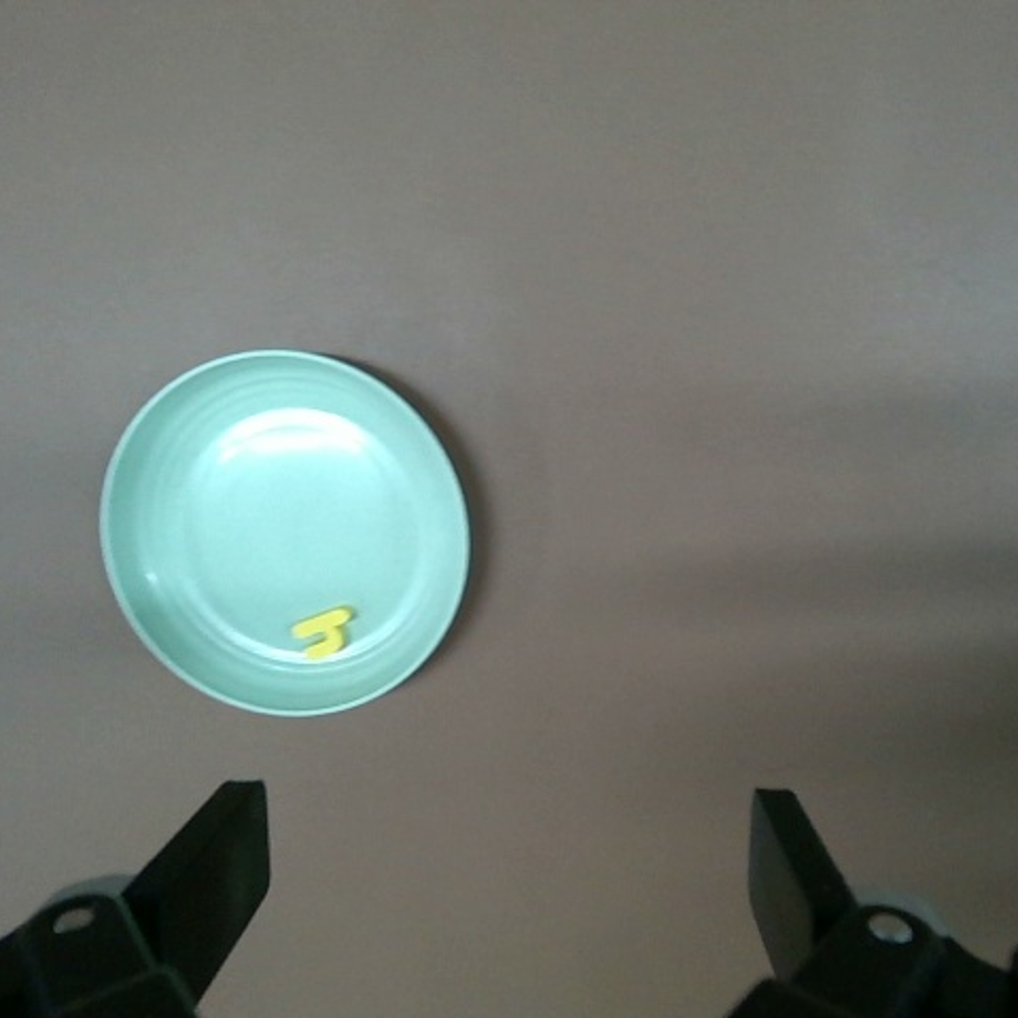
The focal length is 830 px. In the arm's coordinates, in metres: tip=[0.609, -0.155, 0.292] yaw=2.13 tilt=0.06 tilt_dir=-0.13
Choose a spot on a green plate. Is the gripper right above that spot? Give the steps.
Green plate: at (285, 531)
Going straight down, the gripper lands at: (564, 557)
Offset right in the image ≈ -0.156 m
Offset up in the image ≈ 0.018 m
Image right, in the arm's axes = (cos(yaw), sin(yaw)) = (cos(2.13), sin(2.13)) = (-0.531, 0.848)
Image up, in the arm's axes = (-sin(yaw), cos(yaw)) = (-0.848, -0.531)
Move = offset right · image right + offset up · image up = -0.156 · (-0.531, 0.848) + 0.018 · (-0.848, -0.531) = (0.068, -0.142) m
Target = tip + move = (0.609, -0.155) + (0.068, -0.142) = (0.677, -0.297) m
Length of the move = √(0.068² + (-0.142)²) = 0.157 m
Lined up (within 0.02 m)? 0.157 ≥ 0.02, so no
